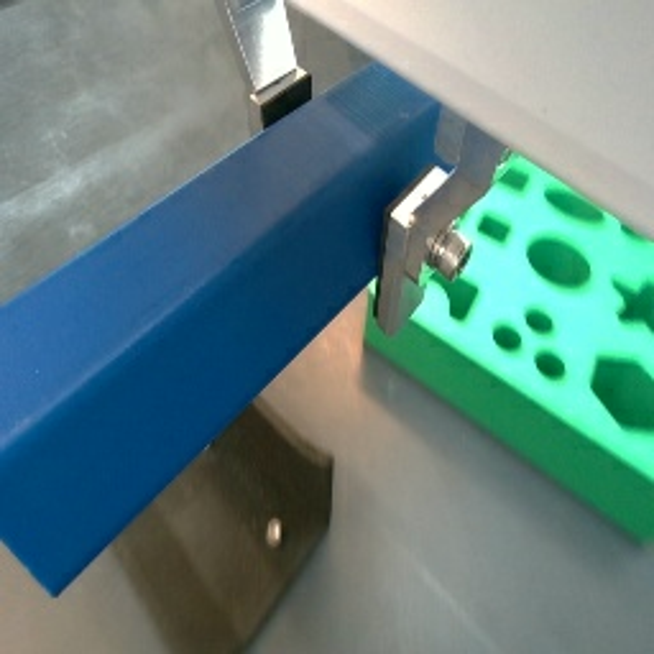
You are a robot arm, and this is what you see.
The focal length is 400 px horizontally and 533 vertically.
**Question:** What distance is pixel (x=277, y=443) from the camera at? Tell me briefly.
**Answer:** Depth: 258 millimeters.

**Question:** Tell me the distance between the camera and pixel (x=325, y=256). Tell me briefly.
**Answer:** Approximately 126 millimeters.

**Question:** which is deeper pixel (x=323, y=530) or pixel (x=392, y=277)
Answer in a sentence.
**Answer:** Pixel (x=323, y=530), it's more distant.

